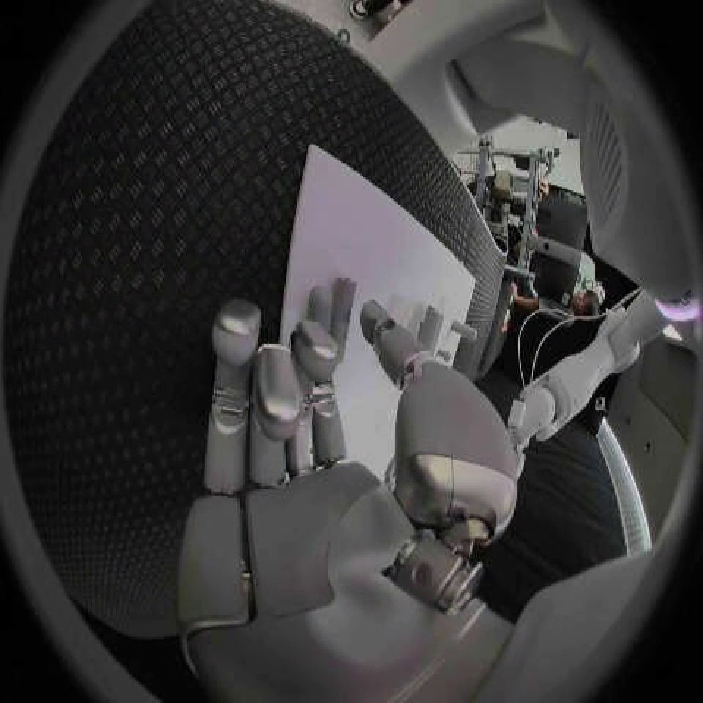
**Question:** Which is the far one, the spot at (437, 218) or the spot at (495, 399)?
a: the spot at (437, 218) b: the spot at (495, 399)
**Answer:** b: the spot at (495, 399)

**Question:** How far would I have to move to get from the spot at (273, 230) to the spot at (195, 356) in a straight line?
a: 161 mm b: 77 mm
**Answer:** b: 77 mm

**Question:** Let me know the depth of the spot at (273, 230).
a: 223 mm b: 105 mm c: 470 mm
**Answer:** b: 105 mm

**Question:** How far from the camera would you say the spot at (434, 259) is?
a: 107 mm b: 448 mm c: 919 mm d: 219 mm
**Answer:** d: 219 mm

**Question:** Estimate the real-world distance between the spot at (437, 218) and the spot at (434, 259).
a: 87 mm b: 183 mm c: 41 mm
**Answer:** c: 41 mm

